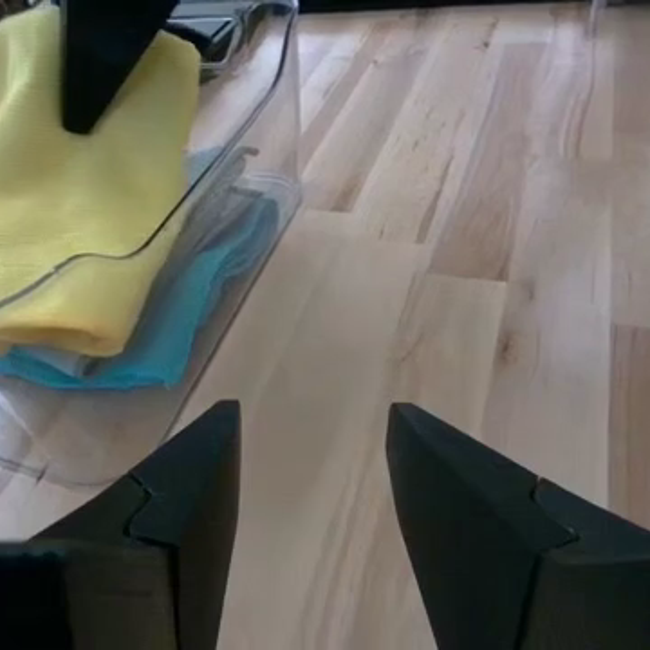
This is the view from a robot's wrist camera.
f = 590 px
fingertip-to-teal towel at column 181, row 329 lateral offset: Left: 5cm.
